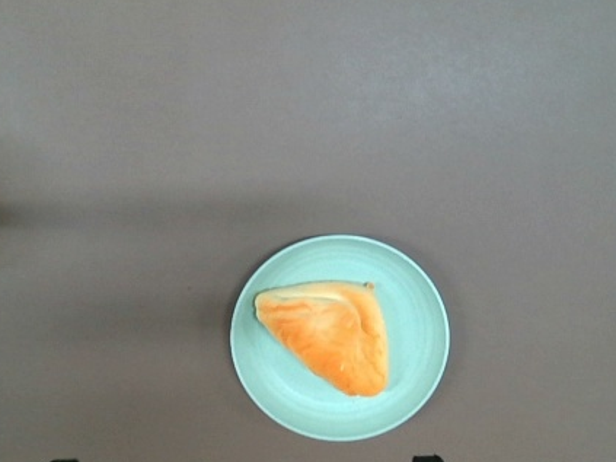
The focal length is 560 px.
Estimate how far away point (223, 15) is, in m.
0.480
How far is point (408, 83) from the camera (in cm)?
48.3
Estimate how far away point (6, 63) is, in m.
0.500
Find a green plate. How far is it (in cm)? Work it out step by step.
Pixel: (289, 394)
Opposite edges: (265, 263), (415, 413)
Apparent size = √((415 - 265)² + (413 - 263)²) = 212 px
Actual size ≈ 20.0 cm
Distance from the camera = focal length × actual size / apparent size = 560 × 20.0 / 212 = 52.8 cm
